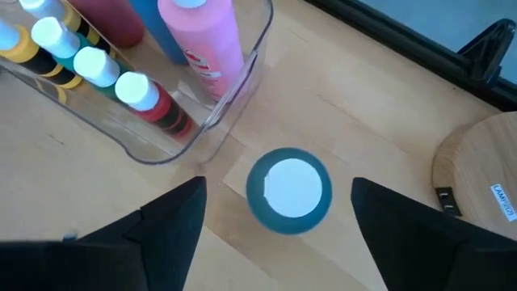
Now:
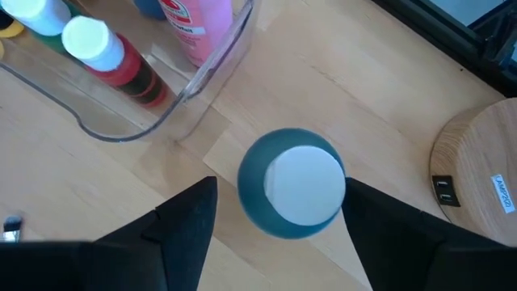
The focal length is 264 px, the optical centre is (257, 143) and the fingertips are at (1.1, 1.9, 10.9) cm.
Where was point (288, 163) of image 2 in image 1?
[279, 172]
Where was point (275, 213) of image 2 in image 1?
[271, 210]
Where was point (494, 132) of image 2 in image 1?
[489, 145]
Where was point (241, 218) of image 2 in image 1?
[257, 229]
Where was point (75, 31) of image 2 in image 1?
[125, 84]
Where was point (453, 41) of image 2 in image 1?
[443, 65]
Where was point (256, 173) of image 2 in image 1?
[257, 183]
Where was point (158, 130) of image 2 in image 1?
[185, 155]
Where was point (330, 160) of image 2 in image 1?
[309, 168]
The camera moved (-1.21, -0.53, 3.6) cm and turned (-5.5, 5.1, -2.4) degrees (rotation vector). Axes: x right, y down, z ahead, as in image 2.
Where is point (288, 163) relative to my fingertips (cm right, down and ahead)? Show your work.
Same point in image 1: (279, 172)
Lens distortion: small
Corrected for the turn = (279, 172) rotated by (5.5, -5.1, 2.4) degrees = (255, 147)
Disparity in x = 255 - 288 = -33 px
Pixels from centre = 255 - 257 = -2 px
Depth = (focal length * move right - pixels from centre * move ahead) / disparity = (264 * (-1.21) - (-2) * 3.6) / (-33) = (-319.44 - (-7.2)) / (-33) = -312.24 / (-33) = 9.5 cm
Right of the camera = (x - centre x) * depth / focal length = (288 - 257) * 9.5 / 264 = 1.1 cm
Down from the camera = (y - centre y) * depth / focal length = (163 - 143) * 9.5 / 264 = 0.7 cm
Offset = (right, down, depth) - fingertips = (1.1, 0.7, 9.5) - (1.1, 1.9, 10.9) = (0.0, -1.2, -1.4) cm
Between the fingers? maybe
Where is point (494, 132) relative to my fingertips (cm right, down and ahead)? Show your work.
Same point in image 1: (489, 145)
Lens distortion: small
Corrected for the turn = (489, 145) rotated by (5.5, -5.1, 2.4) degrees = (451, 129)
Disparity in x = 451 - 494 = -43 px
Pixels from centre = 451 - 257 = 194 px
Depth = (focal length * move right - pixels from centre * move ahead) / disparity = (264 * (-1.21) - 194 * 3.6) / (-43) = (-319.44 - 698.4) / (-43) = -1017.84 / (-43) = 23.7 cm
Right of the camera ~ 21.6 cm
Down from the camera ~ -1.1 cm
Offset = (right, down, depth) - fingertips = (21.6, -1.1, 23.7) - (1.1, 1.9, 10.9) = (20.5, -3.0, 12.8) cm
Between the fingers? no
